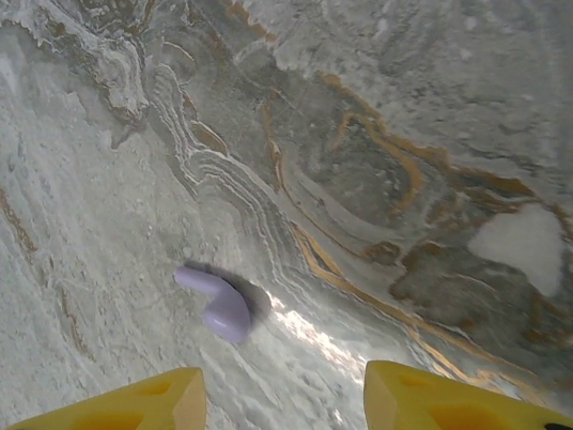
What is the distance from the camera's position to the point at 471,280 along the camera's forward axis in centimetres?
10.5

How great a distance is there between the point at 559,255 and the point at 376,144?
5.1 centimetres

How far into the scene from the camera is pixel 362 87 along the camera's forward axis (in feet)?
0.368

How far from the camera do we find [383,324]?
0.382 feet

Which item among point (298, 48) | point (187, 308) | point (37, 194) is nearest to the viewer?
point (298, 48)

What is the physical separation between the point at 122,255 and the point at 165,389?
0.090m

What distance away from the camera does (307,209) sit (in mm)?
123

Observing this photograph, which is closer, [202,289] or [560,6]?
[560,6]

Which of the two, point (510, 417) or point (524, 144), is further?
point (524, 144)

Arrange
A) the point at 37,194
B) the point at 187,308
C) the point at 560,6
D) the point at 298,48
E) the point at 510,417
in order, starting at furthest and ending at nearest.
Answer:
the point at 37,194, the point at 187,308, the point at 298,48, the point at 560,6, the point at 510,417

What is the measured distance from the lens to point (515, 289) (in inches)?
3.99

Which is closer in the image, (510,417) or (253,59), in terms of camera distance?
(510,417)

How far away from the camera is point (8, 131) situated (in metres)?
0.179

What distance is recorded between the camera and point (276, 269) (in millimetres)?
129

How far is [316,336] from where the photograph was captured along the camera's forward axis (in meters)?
0.125

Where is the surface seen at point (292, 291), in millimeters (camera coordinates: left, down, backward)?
(-2, 23, -127)

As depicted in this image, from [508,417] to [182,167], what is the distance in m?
0.114

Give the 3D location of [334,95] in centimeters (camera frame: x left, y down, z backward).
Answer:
(-1.3, -3.3, -11.6)

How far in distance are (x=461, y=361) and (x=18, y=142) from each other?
0.615 ft

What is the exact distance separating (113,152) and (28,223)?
0.062 metres

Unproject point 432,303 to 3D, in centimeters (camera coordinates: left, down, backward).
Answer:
(-3.9, 2.3, -11.0)

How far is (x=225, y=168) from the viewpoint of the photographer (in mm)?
133
